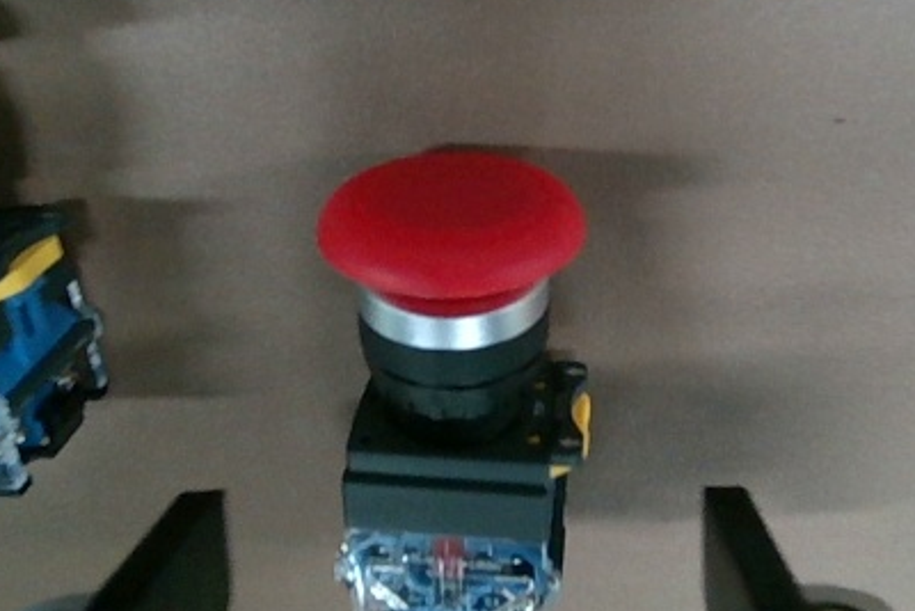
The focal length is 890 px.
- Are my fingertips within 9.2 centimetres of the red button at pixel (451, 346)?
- yes
